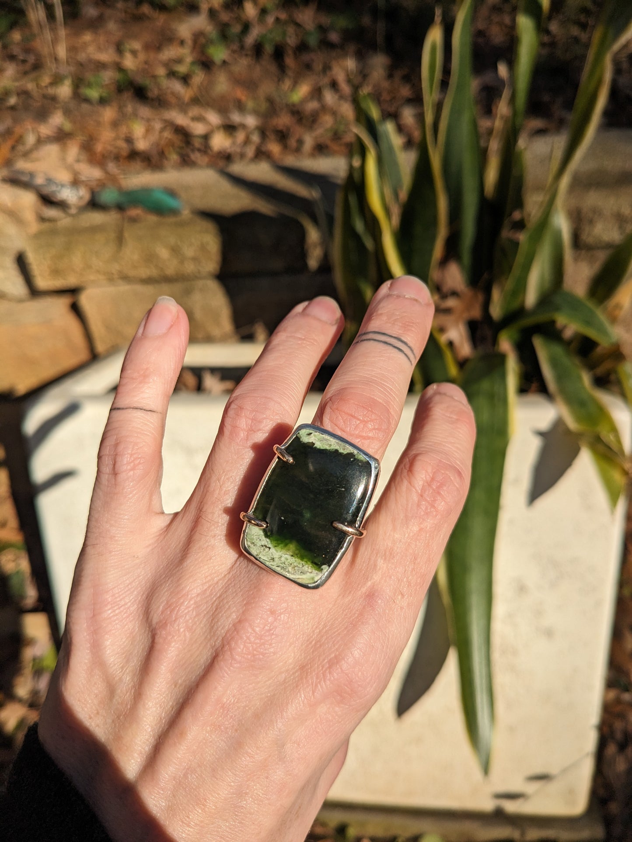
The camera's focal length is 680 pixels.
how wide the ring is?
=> I'd put it at 25 mm.
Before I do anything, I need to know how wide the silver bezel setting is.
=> Roughly 24 mm.
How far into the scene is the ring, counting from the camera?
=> Around 148 mm.
